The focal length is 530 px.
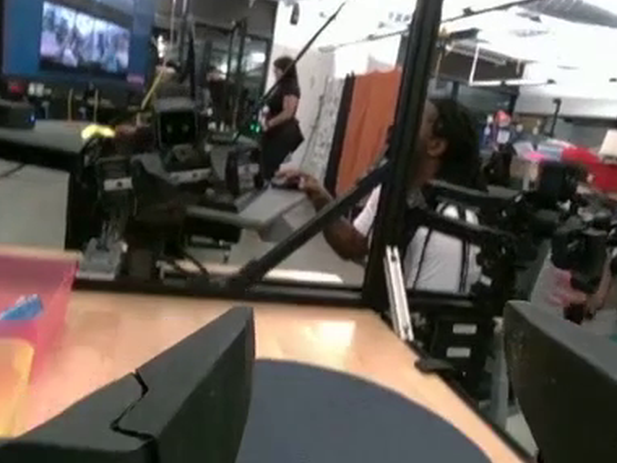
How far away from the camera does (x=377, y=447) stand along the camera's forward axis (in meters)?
0.467

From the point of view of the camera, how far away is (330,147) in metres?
5.123

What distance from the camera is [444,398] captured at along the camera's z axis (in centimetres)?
58.6

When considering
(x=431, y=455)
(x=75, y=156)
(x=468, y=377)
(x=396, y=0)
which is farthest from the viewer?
(x=396, y=0)

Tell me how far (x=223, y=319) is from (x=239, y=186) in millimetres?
533

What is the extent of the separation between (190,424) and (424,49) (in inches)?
30.05

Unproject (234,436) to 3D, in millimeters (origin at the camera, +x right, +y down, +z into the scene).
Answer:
(-13, 35, 91)

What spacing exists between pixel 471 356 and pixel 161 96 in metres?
0.670

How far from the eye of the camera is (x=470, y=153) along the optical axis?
1343 mm

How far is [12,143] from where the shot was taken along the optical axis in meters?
1.101

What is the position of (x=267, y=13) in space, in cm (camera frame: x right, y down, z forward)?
(-38.7, -204.7, 493.2)

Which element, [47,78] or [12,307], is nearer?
[12,307]

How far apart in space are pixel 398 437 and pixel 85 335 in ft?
1.167

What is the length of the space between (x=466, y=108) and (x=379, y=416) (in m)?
1.031

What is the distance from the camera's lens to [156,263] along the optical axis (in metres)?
0.760

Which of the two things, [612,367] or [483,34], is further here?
[483,34]

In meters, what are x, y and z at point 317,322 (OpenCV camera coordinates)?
(0.013, 0.128, 0.746)

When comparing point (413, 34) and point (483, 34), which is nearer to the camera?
point (413, 34)

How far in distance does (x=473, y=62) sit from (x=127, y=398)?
5.311 m

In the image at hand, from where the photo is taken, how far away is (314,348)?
65.8 cm

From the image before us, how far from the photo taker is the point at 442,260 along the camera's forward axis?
129.8 centimetres

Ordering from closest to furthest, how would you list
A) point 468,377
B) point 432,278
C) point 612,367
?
1. point 612,367
2. point 468,377
3. point 432,278

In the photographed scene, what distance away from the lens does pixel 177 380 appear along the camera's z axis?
0.072 metres
